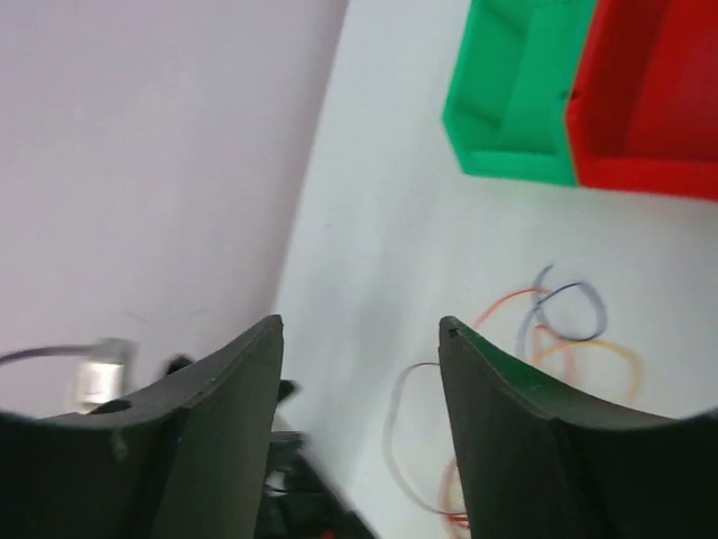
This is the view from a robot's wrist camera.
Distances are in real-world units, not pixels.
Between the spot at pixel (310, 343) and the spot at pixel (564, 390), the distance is 617 mm.
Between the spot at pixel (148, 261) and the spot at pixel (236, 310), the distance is 176 mm.
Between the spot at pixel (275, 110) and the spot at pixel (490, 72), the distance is 415 mm.
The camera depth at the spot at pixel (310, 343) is 682 mm.
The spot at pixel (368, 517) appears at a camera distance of 543 mm.
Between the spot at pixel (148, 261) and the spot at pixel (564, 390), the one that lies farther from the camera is the spot at pixel (148, 261).
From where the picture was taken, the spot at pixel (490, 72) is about 410 mm away.
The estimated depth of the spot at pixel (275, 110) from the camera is 720 mm.
